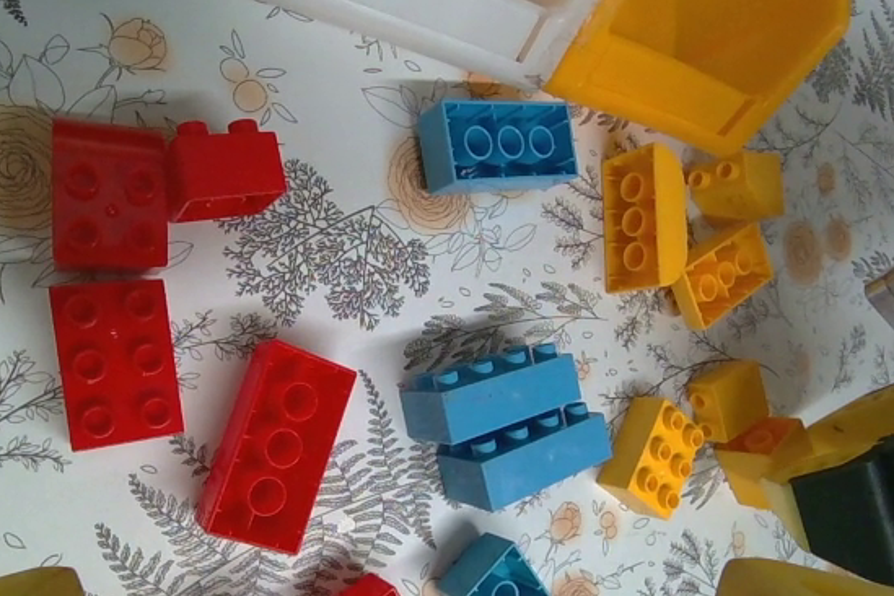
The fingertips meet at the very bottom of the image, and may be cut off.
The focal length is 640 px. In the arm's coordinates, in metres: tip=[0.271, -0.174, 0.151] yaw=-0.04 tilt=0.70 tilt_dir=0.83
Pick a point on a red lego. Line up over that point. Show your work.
Red lego: at (287, 416)
Going straight down, the gripper lands at: (220, 495)
Error right in the image ≈ 0.022 m
Error up in the image ≈ 0.024 m
Image right, in the arm's axes = (cos(yaw), sin(yaw)) = (cos(-0.04), sin(-0.04)) = (0.999, -0.040)
Image up, in the arm's axes = (-sin(yaw), cos(yaw)) = (0.040, 0.999)
Move = error right × image right + error up × image up = 0.022 × (0.999, -0.040) + 0.024 × (0.040, 0.999) = (0.023, 0.023) m
Goal = tip + move = (0.271, -0.174) + (0.023, 0.023) = (0.294, -0.151) m
Length of the move = √(0.023² + 0.023²) = 0.033 m
Lined up to begin with (within 0.02 m)? 0.033 ≥ 0.02, so no
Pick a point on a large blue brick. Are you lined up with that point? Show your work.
Large blue brick: at (453, 406)
Going straight down, the gripper lands at: (220, 495)
Error right in the image ≈ 0.080 m
Error up in the image ≈ 0.026 m
Image right, in the arm's axes = (cos(yaw), sin(yaw)) = (cos(-0.04), sin(-0.04)) = (0.999, -0.040)
Image up, in the arm's axes = (-sin(yaw), cos(yaw)) = (0.040, 0.999)
Move = error right × image right + error up × image up = 0.080 × (0.999, -0.040) + 0.026 × (0.040, 0.999) = (0.081, 0.023) m
Goal = tip + move = (0.271, -0.174) + (0.081, 0.023) = (0.352, -0.151) m
Length of the move = √(0.081² + 0.023²) = 0.084 m
Lined up (within 0.02 m)? 0.084 ≥ 0.02, so no
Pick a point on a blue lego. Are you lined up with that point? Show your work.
Blue lego: at (482, 145)
Going straight down, the gripper lands at: (220, 495)
Error right in the image ≈ 0.103 m
Error up in the image ≈ 0.128 m
Image right, in the arm's axes = (cos(yaw), sin(yaw)) = (cos(-0.04), sin(-0.04)) = (0.999, -0.040)
Image up, in the arm's axes = (-sin(yaw), cos(yaw)) = (0.040, 0.999)
Move = error right × image right + error up × image up = 0.103 × (0.999, -0.040) + 0.128 × (0.040, 0.999) = (0.108, 0.124) m
Goal = tip + move = (0.271, -0.174) + (0.108, 0.124) = (0.379, -0.050) m
Length of the move = √(0.108² + 0.124²) = 0.164 m
Lined up (within 0.02 m)? 0.164 ≥ 0.02, so no
